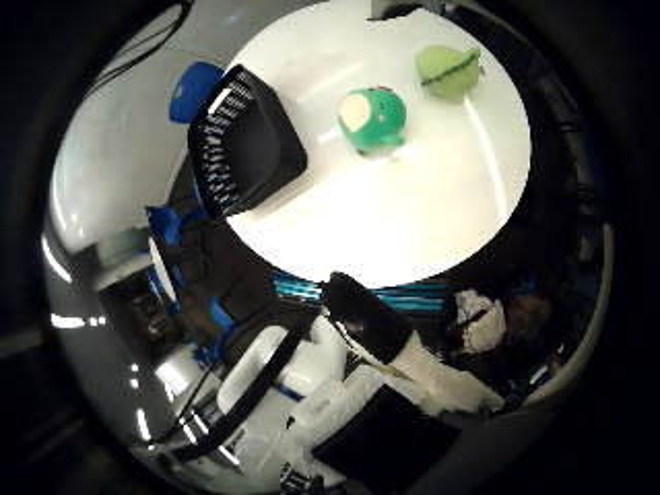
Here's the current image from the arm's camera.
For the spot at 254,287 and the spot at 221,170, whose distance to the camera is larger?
The spot at 254,287.
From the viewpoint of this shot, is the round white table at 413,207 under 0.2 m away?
No.
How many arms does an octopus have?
An octopus has eight arms.
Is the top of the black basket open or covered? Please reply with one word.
Open
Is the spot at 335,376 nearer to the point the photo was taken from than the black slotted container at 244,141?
Yes.
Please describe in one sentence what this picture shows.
A fisheye view shows a round white table holding a black slotted basket and two green, rounded toy-like objects, with white and black equipment in the lower part of the view.
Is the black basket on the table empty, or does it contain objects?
The black basket appears to be empty.
